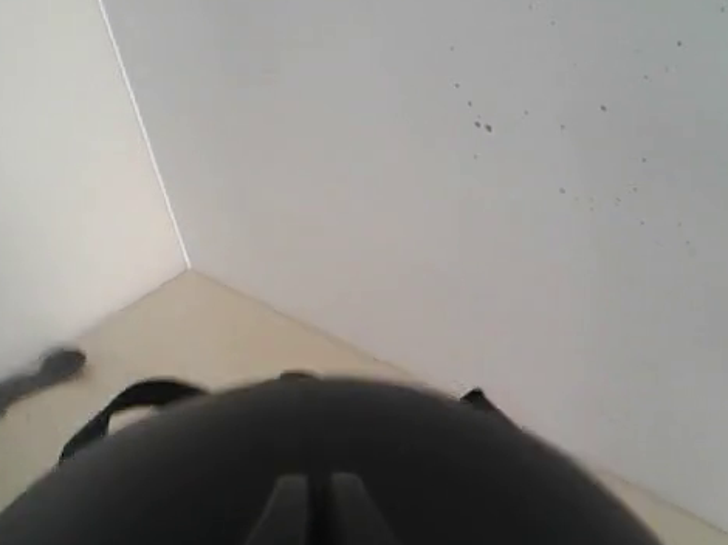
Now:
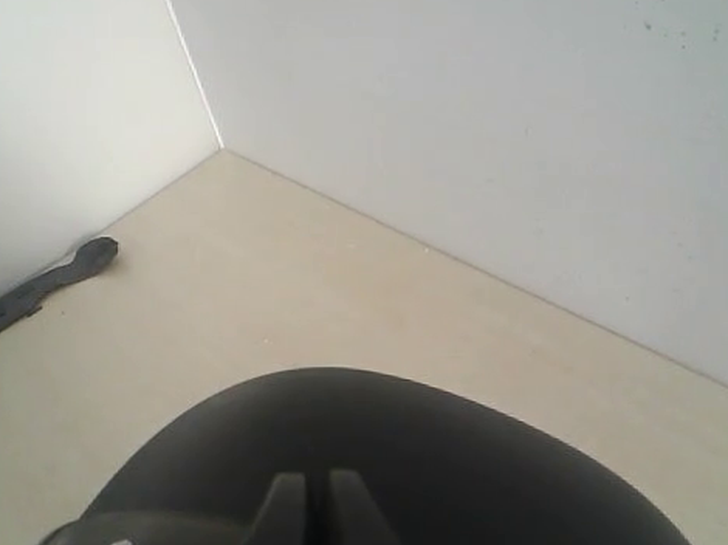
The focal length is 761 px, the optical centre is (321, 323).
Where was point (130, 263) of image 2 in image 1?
[96, 374]
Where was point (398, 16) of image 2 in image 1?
[353, 169]
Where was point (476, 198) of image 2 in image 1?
[419, 325]
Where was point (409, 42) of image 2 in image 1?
[362, 191]
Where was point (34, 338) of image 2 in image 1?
out of view
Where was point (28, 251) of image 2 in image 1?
out of view
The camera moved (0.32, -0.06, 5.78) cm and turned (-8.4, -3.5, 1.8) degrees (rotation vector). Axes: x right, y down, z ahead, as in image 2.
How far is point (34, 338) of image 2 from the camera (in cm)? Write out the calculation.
Same point in image 1: out of view, so can't triangulate
Depth by eye ~ 80.1 cm
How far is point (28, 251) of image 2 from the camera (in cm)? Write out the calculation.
Same point in image 1: out of view, so can't triangulate
Depth by eye ~ 85.2 cm
